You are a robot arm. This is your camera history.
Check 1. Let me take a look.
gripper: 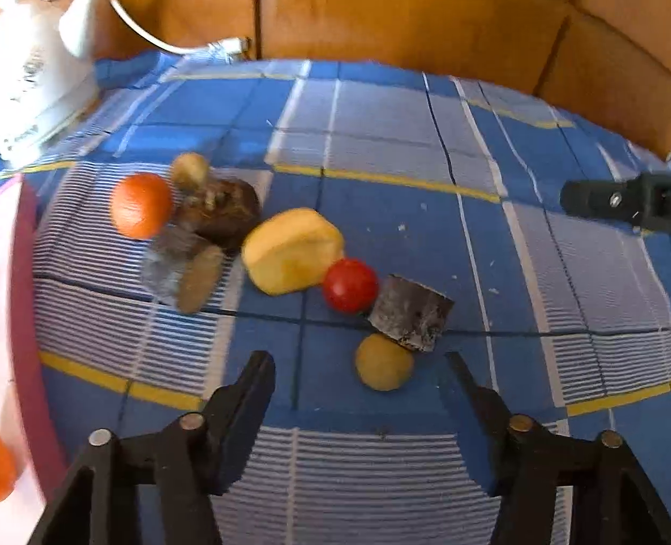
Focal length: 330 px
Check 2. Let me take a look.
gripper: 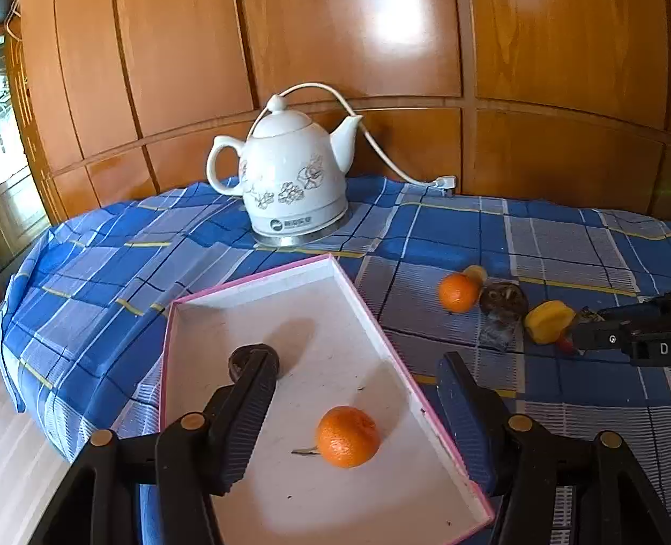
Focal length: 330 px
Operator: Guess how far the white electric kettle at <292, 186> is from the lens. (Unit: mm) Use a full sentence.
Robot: The distance from the camera to the white electric kettle at <292, 186> is 400 millimeters.
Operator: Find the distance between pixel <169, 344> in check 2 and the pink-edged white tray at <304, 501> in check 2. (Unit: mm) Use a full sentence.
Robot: The 3D distance between pixel <169, 344> in check 2 and the pink-edged white tray at <304, 501> in check 2 comes to 190 millimeters.
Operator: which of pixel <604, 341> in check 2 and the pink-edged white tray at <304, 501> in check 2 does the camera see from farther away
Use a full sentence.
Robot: Of the two, pixel <604, 341> in check 2 and the pink-edged white tray at <304, 501> in check 2, the farther is the pink-edged white tray at <304, 501> in check 2.
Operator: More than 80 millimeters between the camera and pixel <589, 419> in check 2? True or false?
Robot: True.
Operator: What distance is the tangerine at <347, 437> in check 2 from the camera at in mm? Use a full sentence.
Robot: Measured from the camera, the tangerine at <347, 437> in check 2 is 178 millimeters away.
